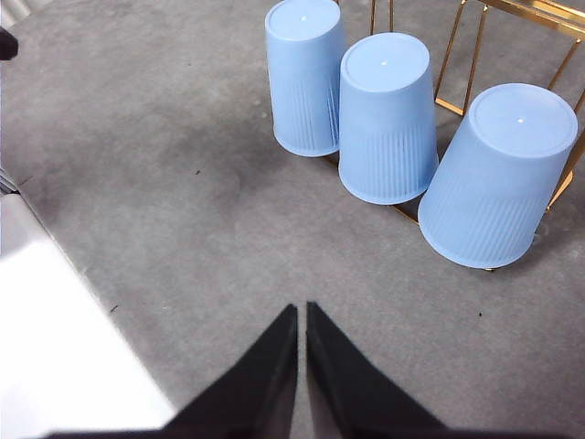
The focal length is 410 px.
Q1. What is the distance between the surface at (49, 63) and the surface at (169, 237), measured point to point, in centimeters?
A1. about 37.7 cm

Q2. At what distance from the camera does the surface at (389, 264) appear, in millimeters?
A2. about 351 mm

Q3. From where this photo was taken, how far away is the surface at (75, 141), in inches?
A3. about 19.6 in

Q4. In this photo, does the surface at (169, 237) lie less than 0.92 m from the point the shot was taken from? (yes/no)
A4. yes

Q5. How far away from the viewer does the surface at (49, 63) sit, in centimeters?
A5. about 58.8 cm

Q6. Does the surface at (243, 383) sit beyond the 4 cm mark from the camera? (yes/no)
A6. yes

